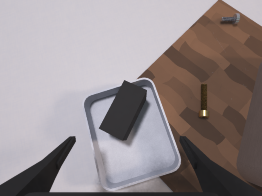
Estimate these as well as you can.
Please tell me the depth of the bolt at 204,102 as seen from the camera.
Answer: 21.0 cm
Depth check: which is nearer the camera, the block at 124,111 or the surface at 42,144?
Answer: The block at 124,111
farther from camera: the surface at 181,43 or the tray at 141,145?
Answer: The surface at 181,43
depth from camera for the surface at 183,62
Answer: 23.6 cm
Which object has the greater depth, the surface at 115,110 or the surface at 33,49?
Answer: The surface at 33,49
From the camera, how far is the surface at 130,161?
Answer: 20.5 cm
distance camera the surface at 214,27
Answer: 24.5 cm
